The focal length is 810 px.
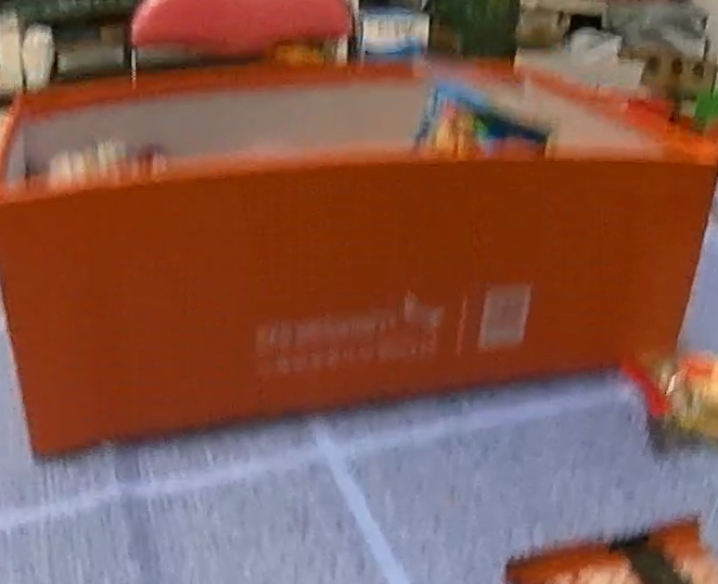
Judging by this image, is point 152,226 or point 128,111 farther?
point 128,111

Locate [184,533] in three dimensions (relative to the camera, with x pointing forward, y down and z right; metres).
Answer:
(0.246, 0.076, -0.056)

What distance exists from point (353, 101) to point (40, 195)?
0.227 meters

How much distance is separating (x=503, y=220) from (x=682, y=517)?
122mm

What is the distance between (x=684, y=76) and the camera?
69.30 inches

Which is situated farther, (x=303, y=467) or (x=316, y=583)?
(x=303, y=467)

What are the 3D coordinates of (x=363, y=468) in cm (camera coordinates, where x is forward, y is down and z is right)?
(27.9, 6.2, 0.2)

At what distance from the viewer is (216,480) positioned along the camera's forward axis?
0.884ft

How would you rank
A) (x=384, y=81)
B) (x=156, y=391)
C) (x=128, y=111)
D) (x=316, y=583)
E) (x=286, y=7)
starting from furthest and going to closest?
(x=286, y=7) → (x=384, y=81) → (x=128, y=111) → (x=156, y=391) → (x=316, y=583)

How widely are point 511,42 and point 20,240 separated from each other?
4.941ft

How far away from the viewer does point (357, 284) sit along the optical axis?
283 mm

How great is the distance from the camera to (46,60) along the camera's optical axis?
143.0cm

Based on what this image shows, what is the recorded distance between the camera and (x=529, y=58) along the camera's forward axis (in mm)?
1630

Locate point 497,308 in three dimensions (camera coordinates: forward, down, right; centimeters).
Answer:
(30.9, 0.6, 5.3)

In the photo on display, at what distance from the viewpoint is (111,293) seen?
0.836 ft

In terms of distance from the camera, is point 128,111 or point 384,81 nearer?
point 128,111

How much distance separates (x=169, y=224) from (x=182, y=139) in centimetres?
16.4

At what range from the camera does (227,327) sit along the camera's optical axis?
0.274 meters

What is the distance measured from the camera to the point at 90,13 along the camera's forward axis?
147.9 centimetres

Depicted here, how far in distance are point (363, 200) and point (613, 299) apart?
4.82 inches

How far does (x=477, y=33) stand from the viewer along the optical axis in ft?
5.156

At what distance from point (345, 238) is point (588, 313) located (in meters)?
0.114

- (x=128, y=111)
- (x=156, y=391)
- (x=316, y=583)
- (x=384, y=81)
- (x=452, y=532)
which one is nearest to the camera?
(x=316, y=583)
